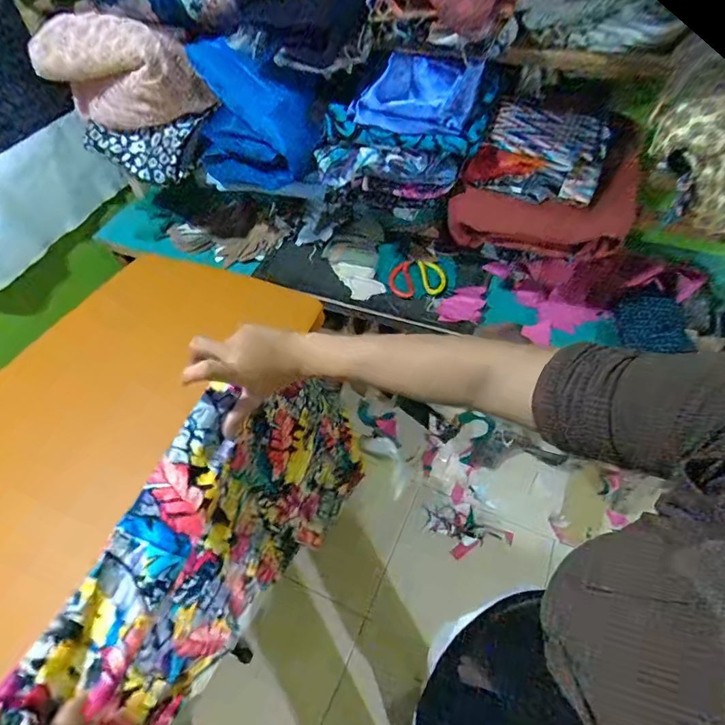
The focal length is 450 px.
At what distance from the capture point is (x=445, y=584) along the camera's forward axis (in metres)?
1.204

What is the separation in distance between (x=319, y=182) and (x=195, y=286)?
400 mm

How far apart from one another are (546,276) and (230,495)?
2.609ft

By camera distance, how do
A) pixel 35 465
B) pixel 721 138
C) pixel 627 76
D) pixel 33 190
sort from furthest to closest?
pixel 33 190
pixel 35 465
pixel 627 76
pixel 721 138

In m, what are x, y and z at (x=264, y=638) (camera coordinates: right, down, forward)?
(-0.240, 0.678, 1.111)

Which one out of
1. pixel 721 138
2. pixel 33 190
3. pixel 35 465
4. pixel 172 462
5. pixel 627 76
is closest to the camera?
pixel 172 462

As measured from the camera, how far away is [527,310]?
962 millimetres

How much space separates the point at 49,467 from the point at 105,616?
59.3 cm

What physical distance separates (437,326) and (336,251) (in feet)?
1.016

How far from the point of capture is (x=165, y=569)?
0.386 m

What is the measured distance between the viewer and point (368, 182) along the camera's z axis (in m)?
0.809

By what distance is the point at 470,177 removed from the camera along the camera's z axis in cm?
76.3

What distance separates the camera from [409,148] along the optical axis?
731mm

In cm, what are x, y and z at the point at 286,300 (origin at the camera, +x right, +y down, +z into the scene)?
(-17.7, -14.5, 105.3)

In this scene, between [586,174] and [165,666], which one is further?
[586,174]

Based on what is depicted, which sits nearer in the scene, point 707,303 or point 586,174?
point 586,174

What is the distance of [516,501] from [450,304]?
0.668 metres

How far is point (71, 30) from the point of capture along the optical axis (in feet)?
2.546

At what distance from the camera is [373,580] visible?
3.914ft

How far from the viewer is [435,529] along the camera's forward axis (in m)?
1.268

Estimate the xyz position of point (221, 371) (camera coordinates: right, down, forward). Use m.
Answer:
(-0.132, 0.008, 0.423)

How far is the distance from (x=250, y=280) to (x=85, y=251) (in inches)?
21.82
